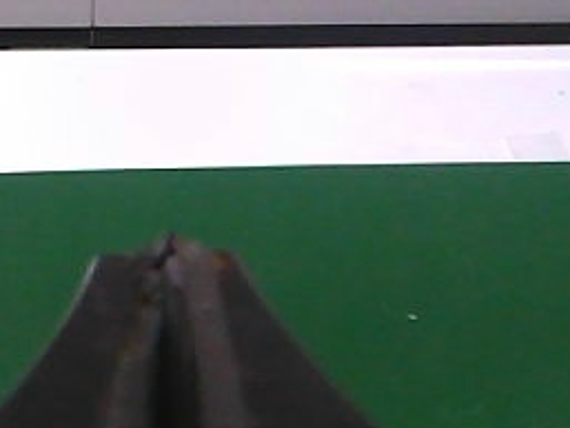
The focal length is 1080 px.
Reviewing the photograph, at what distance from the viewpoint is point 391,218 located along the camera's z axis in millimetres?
429

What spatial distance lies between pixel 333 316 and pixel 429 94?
0.228 metres

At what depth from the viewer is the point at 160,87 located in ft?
1.875

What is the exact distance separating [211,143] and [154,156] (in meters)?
0.031

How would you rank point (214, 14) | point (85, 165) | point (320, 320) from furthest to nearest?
point (214, 14)
point (85, 165)
point (320, 320)

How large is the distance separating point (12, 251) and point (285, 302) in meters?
0.101

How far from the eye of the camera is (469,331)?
0.395 meters

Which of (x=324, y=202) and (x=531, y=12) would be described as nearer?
(x=324, y=202)

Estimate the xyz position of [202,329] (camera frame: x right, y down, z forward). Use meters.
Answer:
(-0.007, 0.010, 0.097)

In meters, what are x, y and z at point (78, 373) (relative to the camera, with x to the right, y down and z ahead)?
(-0.017, 0.013, 0.089)

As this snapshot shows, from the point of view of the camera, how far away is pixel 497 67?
0.611m

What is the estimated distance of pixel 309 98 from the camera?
1.891ft

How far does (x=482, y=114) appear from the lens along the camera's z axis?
582 millimetres

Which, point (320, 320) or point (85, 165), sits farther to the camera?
point (85, 165)

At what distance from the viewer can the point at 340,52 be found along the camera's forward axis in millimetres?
608

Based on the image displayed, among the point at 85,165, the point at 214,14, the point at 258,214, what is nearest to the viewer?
the point at 258,214

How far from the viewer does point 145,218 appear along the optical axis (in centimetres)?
41.5

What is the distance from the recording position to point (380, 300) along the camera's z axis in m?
0.400

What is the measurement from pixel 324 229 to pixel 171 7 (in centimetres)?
21.6

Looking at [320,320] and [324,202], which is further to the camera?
[324,202]

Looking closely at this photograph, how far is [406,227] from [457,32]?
0.761 feet

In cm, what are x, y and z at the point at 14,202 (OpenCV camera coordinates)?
(-10.4, -0.4, 41.3)

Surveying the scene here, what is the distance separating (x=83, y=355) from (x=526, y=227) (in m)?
0.358
